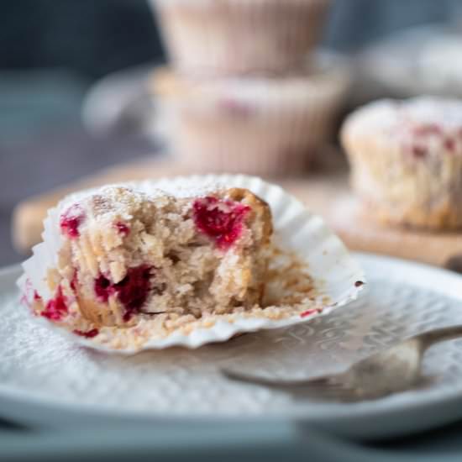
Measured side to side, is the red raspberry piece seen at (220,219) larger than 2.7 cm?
No
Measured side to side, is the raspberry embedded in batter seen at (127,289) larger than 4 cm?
No
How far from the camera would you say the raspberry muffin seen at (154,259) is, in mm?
The raspberry muffin seen at (154,259) sits about 364 mm away.
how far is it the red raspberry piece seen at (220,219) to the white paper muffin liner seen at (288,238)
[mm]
It comes to 36 mm.
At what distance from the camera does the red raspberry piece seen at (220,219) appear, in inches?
15 in, roughly.
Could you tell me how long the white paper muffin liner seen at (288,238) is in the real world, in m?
Best guess, 0.10 m.
